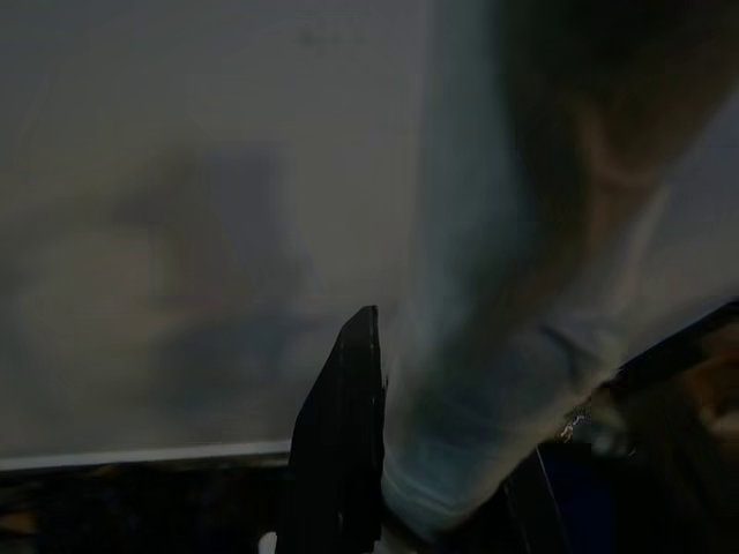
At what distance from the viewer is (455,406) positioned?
0.061 meters

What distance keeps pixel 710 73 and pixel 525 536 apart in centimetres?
5.8

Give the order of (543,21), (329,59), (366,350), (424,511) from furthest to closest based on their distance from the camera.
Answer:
(329,59)
(366,350)
(424,511)
(543,21)

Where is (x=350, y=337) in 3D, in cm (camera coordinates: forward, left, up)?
(8.9, 0.4, -1.2)

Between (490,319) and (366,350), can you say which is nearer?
(490,319)

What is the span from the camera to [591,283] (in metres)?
0.055

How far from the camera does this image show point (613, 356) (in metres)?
0.062

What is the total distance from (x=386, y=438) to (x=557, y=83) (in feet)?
0.165

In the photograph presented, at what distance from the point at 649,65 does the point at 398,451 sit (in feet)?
0.176

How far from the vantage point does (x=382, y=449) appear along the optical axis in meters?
0.069

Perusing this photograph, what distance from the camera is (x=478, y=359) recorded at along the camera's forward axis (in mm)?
60

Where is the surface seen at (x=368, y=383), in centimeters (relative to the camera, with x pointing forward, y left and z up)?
(7.9, 0.1, -1.8)

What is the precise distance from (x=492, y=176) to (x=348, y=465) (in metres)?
0.044

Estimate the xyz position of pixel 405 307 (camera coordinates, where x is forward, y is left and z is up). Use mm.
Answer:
(66, -4, -4)

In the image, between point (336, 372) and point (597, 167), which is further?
point (336, 372)

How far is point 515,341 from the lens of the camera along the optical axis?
59mm

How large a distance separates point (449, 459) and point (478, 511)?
1.0 centimetres

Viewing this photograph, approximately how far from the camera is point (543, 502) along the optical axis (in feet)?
0.217

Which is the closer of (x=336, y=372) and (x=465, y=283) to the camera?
(x=465, y=283)

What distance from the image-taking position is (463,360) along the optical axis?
0.199 feet

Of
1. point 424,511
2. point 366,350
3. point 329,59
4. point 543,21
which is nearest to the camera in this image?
point 543,21

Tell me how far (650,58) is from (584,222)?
0.054 ft

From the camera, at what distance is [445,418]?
0.202 feet
